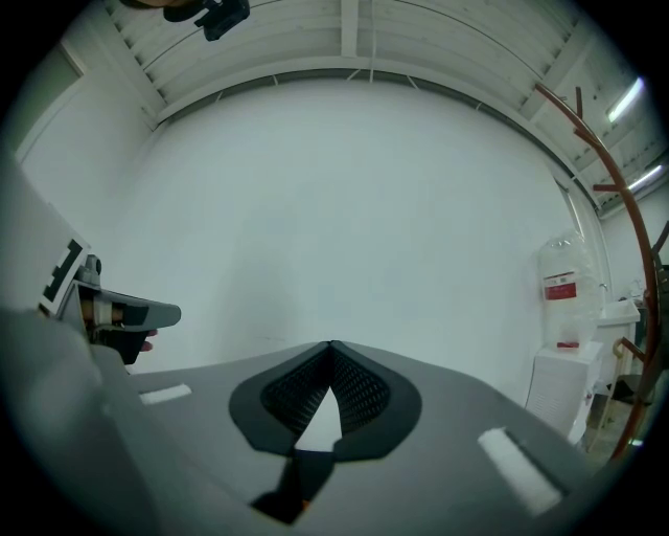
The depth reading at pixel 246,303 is 421 mm.
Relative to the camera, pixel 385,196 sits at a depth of 495 mm.
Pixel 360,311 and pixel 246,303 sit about 325 mm from each other.
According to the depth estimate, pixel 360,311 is 410 mm from the camera.
